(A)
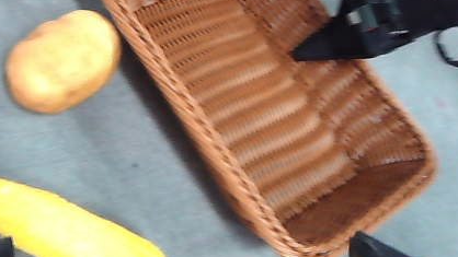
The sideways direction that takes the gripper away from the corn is right.
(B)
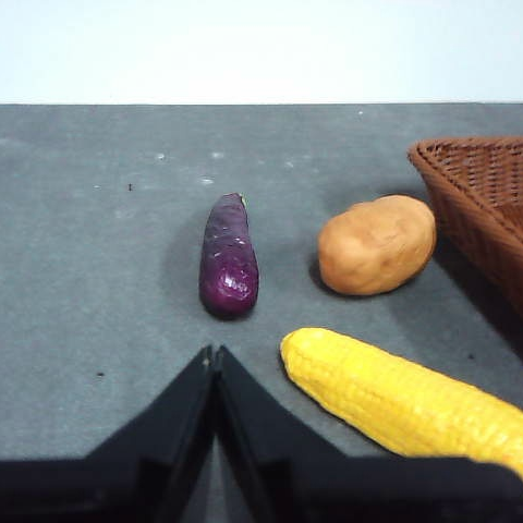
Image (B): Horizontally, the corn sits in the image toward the right.
